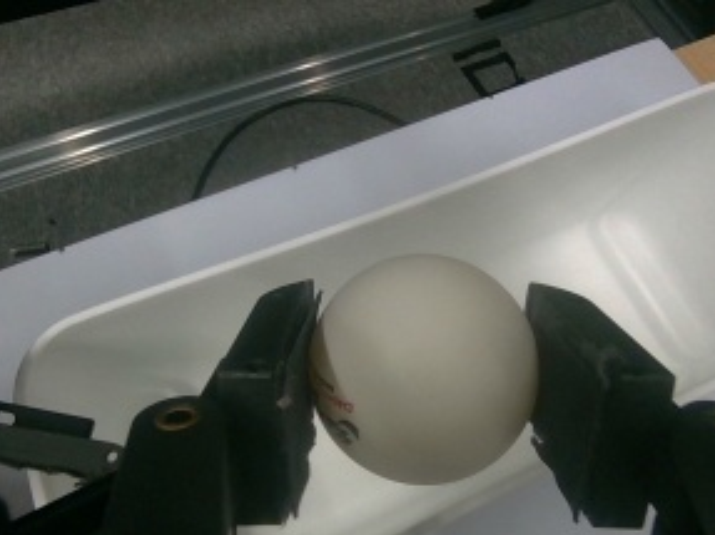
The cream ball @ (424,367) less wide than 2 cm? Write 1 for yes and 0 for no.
0
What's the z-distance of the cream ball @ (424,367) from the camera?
8.2 cm
